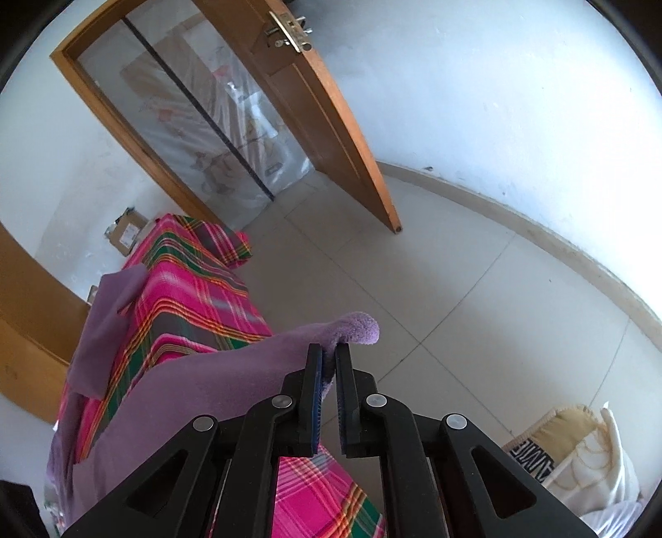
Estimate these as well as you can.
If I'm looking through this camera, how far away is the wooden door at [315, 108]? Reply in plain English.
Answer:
Looks like 0.804 m.
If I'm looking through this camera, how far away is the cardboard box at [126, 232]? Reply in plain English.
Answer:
Looks like 1.006 m.
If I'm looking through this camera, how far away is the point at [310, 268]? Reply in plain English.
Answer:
Looks like 1.204 m.
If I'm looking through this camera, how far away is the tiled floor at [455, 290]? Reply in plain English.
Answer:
Looks like 0.804 m.
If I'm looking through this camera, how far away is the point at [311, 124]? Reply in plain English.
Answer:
Looks like 1.021 m.
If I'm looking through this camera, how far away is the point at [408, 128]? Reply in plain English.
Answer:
Looks like 0.910 m.
